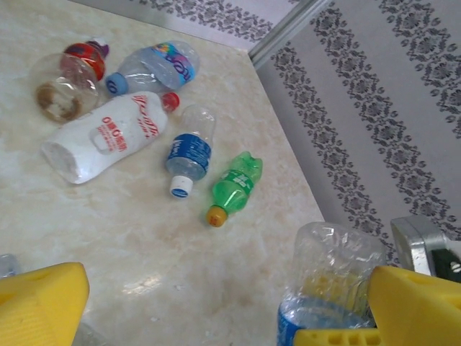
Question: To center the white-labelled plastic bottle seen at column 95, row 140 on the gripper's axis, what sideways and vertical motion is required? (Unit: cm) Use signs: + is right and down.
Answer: (-15.8, 3.9)

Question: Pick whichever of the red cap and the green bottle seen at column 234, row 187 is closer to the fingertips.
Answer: green bottle

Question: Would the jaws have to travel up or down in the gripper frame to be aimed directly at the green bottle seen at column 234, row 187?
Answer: down

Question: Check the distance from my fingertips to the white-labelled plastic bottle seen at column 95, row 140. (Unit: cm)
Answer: 29.8

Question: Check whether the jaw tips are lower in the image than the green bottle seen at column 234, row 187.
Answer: yes

